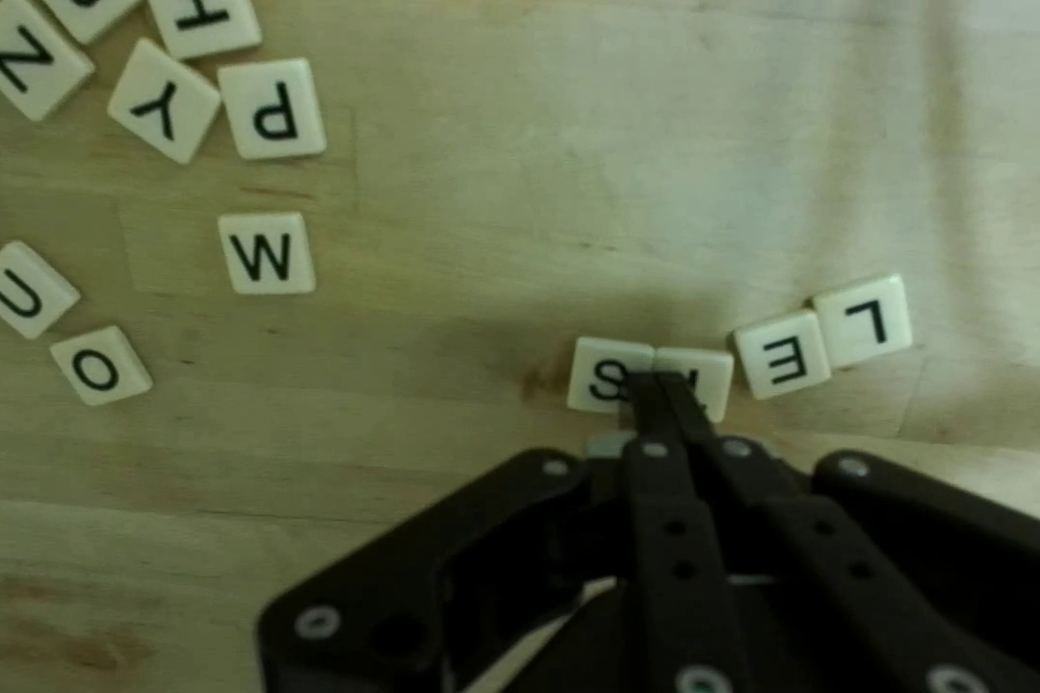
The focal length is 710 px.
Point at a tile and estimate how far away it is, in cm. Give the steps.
Position in the image: (267, 88)
Opposite edges: (229, 118), (317, 101)
Size in the image = √((317 − 229)² + (118 − 101)²) = 90 px
True size ≈ 1.9 cm
Distance from the camera = focal length × true size / size in the image = 710 × 1.9 / 90 = 15.0 cm
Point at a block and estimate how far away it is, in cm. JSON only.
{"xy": [18, 285], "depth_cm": 16.8}
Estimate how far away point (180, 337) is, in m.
0.177
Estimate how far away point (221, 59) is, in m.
0.144
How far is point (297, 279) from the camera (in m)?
0.163
